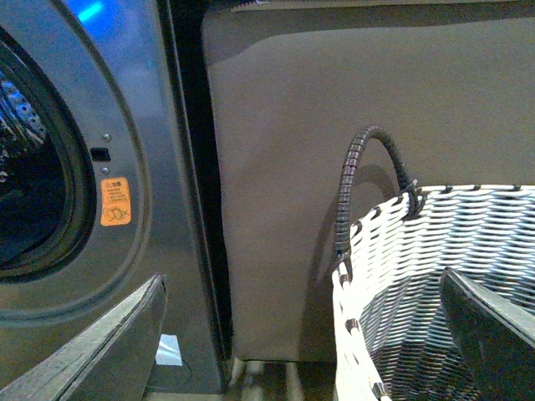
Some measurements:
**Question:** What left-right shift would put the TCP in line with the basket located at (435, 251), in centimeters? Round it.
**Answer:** About 19 cm right.

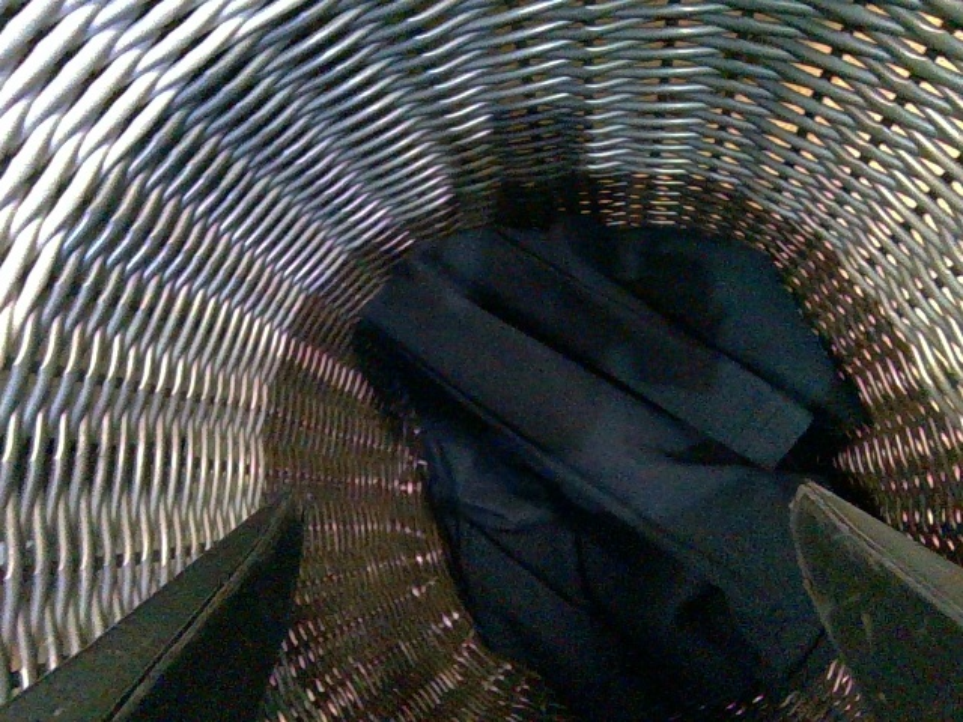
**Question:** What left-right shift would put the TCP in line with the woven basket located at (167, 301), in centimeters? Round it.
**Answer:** About 15 cm left.

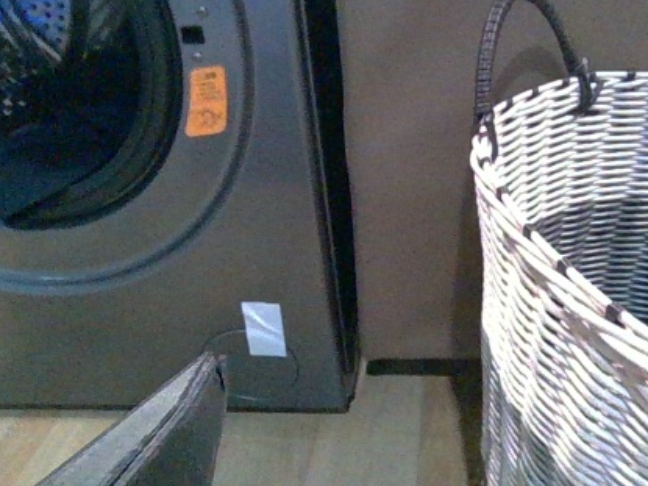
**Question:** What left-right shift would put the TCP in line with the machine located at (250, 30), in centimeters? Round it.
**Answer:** About 13 cm left.

